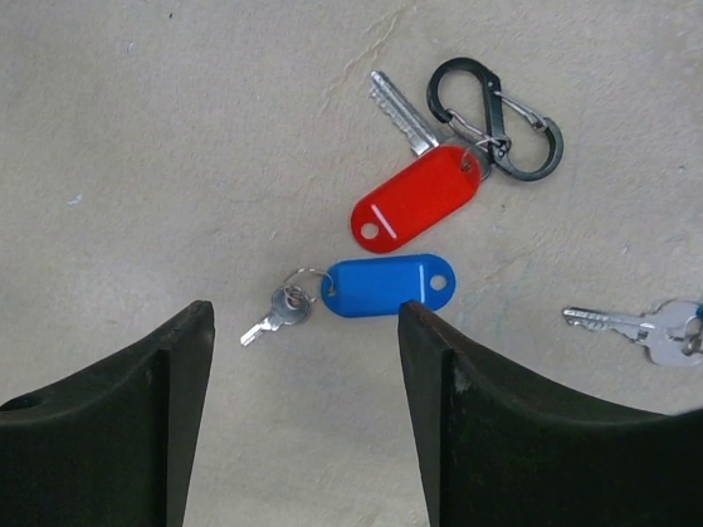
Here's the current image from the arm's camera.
Input: Where would you grab the black carabiner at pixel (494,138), its left or right side, to pull it in toward the middle of the image?
Output: Left.
Input: If something is placed just left of the small silver key at pixel (670,335) in the picture, is it on the side of the small silver key at pixel (670,335) that faces the blue tag at pixel (371,287)?
Output: Yes.
Input: Knock the small silver key at pixel (670,335) into the black carabiner: which way does the black carabiner go on camera, right or left?
Output: Left.
Input: With y measured upward from the image's bottom edge, is the y of the black carabiner less than the y of the small silver key at pixel (670,335)?
Output: No.
Input: Does a band rising from the image's bottom edge touch the blue tag at pixel (371,287) before it touches the black carabiner?
Output: Yes.
